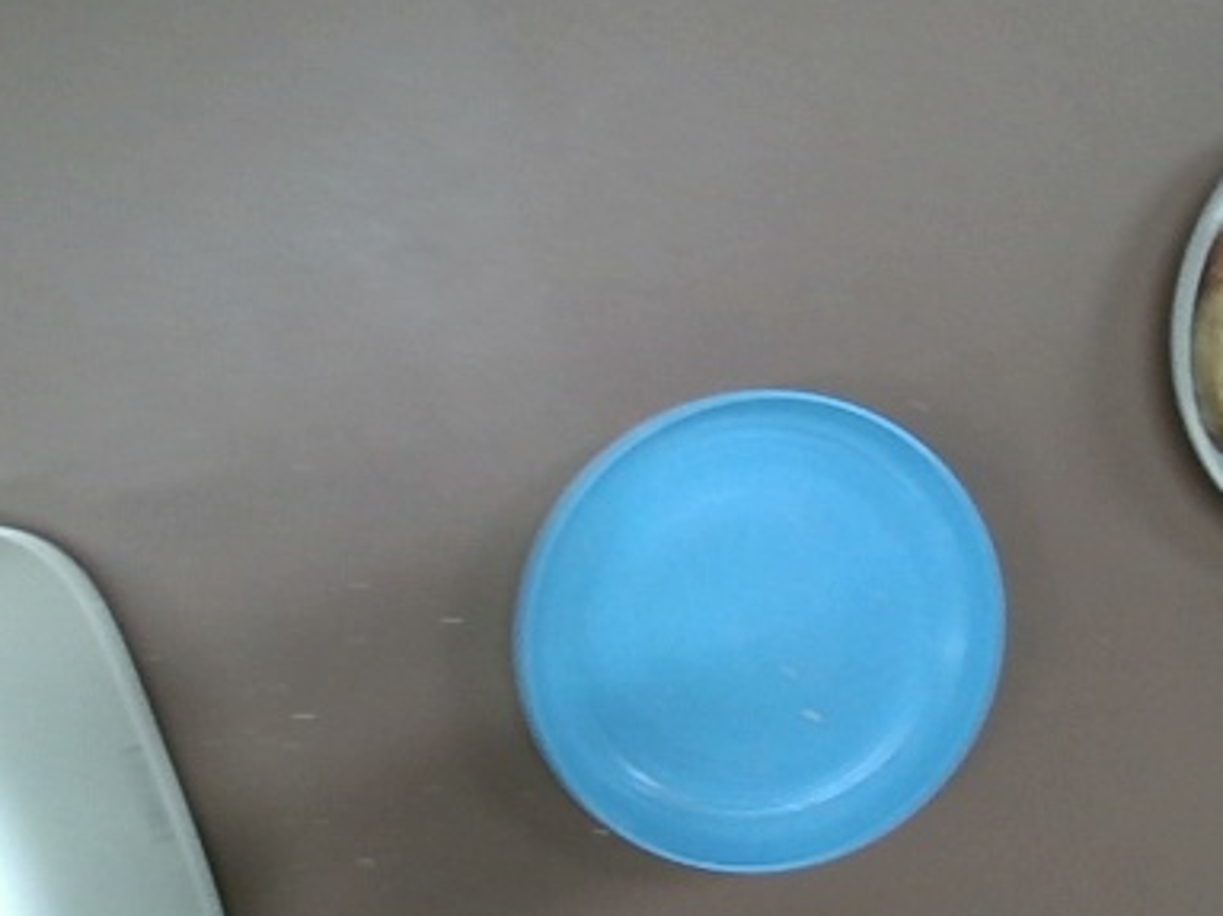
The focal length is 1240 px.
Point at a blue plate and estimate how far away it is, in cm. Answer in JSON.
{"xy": [758, 630], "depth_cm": 51.7}
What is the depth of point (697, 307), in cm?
49.7
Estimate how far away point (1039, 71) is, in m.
0.494
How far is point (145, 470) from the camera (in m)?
0.485
